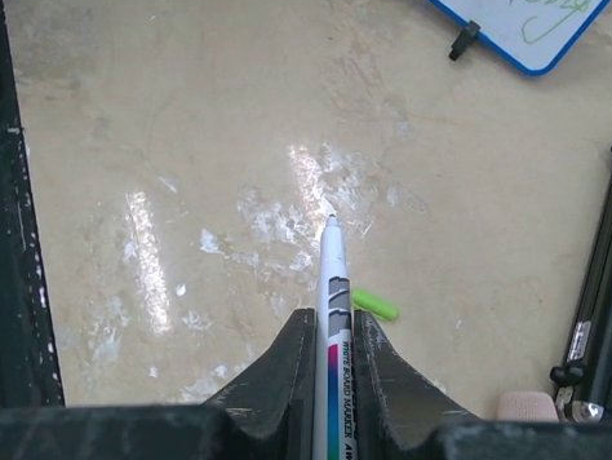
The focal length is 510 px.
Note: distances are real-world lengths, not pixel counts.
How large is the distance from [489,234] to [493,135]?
105 millimetres

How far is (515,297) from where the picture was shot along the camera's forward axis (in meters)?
0.43

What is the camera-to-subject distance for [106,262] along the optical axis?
17.54 inches

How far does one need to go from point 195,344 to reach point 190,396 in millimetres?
41

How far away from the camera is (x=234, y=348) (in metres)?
0.42

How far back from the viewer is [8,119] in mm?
498

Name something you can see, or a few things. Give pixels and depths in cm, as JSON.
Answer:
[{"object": "marker", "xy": [332, 331], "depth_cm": 12.8}]

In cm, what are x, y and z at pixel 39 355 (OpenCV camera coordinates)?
(-21.3, 10.1, 41.4)

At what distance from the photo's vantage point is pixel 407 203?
1.514ft

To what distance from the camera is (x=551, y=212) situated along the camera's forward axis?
1.495 feet

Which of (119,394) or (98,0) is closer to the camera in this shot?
(119,394)

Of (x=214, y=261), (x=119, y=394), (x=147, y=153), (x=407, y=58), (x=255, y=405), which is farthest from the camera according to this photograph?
(x=407, y=58)

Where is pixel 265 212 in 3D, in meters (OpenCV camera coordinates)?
(-0.036, -0.015, 0.460)

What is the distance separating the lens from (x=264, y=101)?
50.4 cm

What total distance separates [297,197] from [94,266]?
185mm

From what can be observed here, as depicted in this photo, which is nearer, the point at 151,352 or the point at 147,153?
the point at 151,352

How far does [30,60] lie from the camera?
1.729 feet

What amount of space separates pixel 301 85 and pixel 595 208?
30.5cm
